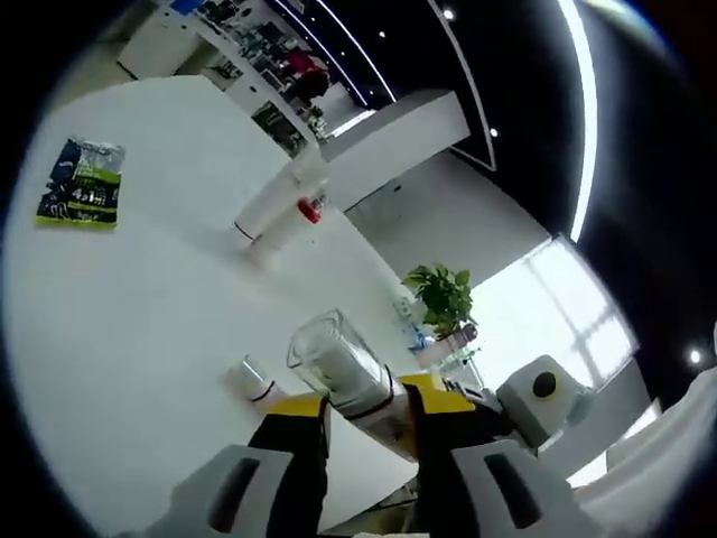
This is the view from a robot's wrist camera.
3D dist the potted plant seen at x=443, y=294 to the small white jar seen at x=252, y=379	36.0 inches
camera-to-small white jar seen at x=252, y=379 distance	8.1 inches
lens-to-white tube seen at x=267, y=211 distance	11.5 inches
the point at x=502, y=330 → the red-capped bottle seen at x=310, y=210 length	96.3 inches
viewer distance to the red-capped bottle seen at x=310, y=210	12.4 inches
depth to the potted plant seen at x=443, y=294	39.6 inches
depth reading for the point at x=194, y=351	7.0 inches
